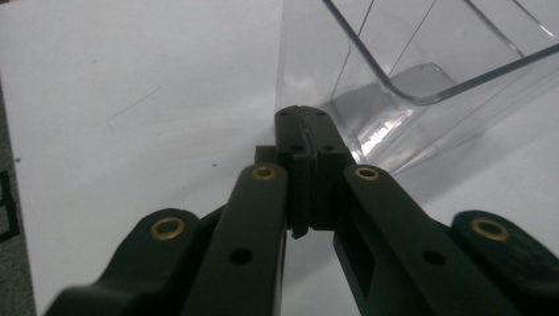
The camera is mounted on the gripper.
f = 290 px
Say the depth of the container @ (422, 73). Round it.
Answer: 20 cm
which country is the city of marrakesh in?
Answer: marrakesh is in morocco.
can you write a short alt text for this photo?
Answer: a closed robot gripper over a white surface next to a clear plastic container.
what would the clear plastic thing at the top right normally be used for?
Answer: holding or storing things
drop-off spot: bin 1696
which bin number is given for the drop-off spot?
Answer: bin 1696
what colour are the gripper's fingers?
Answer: black
